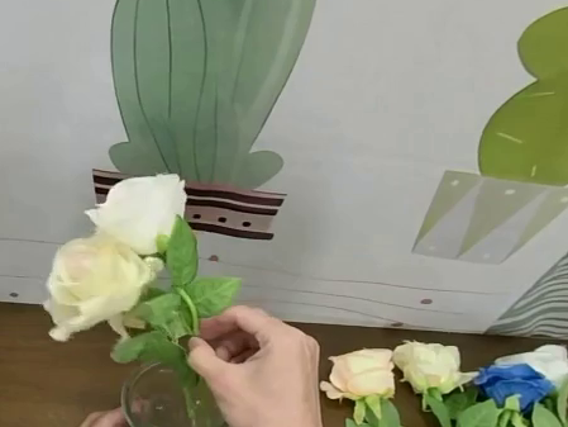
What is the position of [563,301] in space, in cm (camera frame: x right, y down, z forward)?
(31.3, 11.6, 75.6)

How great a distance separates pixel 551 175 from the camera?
1.982 ft

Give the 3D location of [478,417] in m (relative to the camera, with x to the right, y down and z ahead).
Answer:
(0.205, 0.242, 0.661)

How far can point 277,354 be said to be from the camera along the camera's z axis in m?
0.395

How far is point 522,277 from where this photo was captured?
2.342ft

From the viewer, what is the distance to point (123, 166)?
56.0 cm

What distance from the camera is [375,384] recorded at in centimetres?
64.9

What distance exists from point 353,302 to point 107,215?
0.413m

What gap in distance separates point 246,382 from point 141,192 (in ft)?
0.520

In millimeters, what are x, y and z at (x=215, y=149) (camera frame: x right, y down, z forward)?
(-63, -64, 558)

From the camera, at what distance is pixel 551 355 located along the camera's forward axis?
70.0 centimetres

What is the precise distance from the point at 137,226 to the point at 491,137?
33.3 centimetres

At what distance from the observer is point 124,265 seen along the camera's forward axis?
377 mm

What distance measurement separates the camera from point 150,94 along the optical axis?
0.515m

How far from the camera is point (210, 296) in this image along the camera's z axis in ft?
1.422
